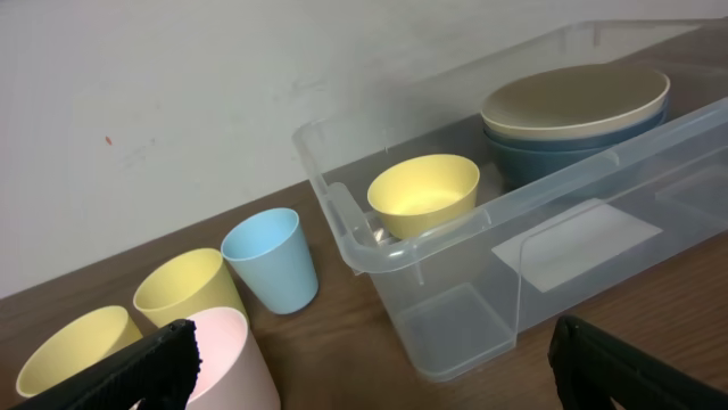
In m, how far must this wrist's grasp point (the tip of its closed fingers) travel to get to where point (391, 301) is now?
0.123

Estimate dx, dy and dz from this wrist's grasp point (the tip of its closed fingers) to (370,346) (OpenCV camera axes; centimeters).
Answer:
(0.4, 8.3, 21.0)

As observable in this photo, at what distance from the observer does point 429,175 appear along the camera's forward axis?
0.437 meters

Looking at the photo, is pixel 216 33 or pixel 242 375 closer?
pixel 242 375

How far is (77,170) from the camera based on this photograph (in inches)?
20.77

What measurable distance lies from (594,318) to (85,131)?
63.7 centimetres

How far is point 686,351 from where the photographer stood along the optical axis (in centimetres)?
23.3

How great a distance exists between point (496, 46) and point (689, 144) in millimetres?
452

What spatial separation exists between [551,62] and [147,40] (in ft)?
1.711

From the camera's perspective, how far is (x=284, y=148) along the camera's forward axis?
591mm

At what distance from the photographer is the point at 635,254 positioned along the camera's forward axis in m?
0.269

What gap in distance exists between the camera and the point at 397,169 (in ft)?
1.427

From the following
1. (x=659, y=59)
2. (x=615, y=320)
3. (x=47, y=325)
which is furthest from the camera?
(x=47, y=325)

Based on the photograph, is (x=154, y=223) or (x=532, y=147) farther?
(x=154, y=223)

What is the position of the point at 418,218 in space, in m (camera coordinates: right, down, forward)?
(0.048, 0.011, 0.346)

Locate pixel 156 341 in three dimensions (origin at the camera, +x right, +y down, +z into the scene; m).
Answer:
(-0.045, 0.029, 0.079)

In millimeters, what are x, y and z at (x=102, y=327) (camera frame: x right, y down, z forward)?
(-221, 102, 306)

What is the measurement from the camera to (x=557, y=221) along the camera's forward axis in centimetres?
21.1

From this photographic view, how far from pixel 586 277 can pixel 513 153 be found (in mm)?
137

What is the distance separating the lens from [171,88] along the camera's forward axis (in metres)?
0.515

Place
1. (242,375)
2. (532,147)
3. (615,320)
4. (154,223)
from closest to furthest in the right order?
1. (242,375)
2. (615,320)
3. (532,147)
4. (154,223)

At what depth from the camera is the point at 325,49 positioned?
544 mm

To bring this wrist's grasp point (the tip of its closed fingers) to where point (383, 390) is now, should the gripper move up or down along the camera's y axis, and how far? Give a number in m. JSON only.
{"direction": "down", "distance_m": 0.101}

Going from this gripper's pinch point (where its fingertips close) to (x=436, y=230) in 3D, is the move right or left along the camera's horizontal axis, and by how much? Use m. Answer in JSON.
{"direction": "right", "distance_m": 0.036}

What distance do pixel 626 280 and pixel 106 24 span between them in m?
0.636

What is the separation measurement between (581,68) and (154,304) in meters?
0.490
